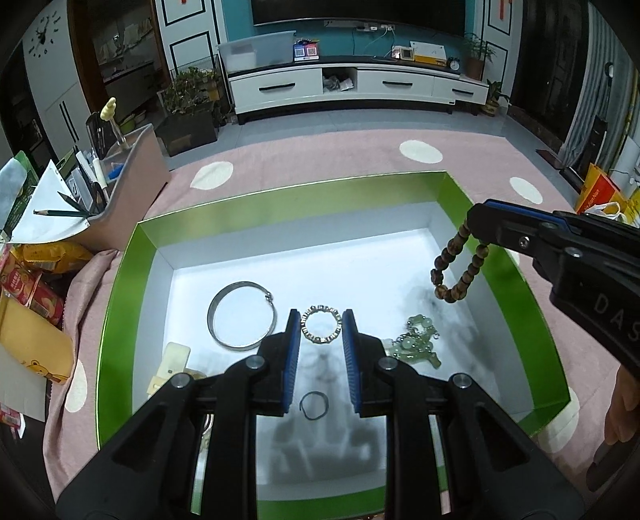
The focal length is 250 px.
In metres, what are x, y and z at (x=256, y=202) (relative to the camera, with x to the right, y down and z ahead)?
(-0.048, -0.039, 0.179)

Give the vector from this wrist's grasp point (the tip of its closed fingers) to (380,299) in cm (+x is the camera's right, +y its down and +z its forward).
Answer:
(4.9, 0.3, 6.4)

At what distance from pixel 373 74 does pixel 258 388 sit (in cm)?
179.0

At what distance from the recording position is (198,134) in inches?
51.48

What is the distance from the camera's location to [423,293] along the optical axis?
0.19 m

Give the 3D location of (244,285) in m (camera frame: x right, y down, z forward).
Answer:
(-0.066, 0.028, 0.207)

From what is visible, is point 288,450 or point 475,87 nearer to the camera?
point 288,450

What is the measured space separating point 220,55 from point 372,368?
173.1 centimetres

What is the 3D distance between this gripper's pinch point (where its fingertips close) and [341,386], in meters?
0.07

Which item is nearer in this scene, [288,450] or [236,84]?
[288,450]

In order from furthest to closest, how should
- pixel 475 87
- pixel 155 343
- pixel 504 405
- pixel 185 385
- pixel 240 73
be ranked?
pixel 475 87, pixel 240 73, pixel 155 343, pixel 504 405, pixel 185 385

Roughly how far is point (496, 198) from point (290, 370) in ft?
1.11

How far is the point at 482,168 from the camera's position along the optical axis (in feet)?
1.03

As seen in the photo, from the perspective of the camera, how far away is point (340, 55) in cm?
139.3

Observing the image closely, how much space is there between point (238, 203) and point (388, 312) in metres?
0.14

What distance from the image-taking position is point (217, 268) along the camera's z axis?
8.65 inches

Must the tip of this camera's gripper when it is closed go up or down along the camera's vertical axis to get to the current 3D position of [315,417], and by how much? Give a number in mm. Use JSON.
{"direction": "down", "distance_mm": 77}

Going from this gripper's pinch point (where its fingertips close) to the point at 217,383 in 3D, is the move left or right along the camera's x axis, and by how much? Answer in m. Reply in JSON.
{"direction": "left", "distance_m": 0.035}

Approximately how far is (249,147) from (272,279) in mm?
253

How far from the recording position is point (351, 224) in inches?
8.45

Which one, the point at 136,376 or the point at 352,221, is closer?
the point at 136,376

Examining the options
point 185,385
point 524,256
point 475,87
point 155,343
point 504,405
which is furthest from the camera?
point 475,87

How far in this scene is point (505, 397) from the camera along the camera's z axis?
12.3 cm

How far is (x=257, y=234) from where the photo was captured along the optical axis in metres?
0.20

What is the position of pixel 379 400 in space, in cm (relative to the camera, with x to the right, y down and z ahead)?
(1.9, 4.6, 6.5)

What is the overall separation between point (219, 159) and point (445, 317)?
0.37 m

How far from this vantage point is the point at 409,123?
4.629ft
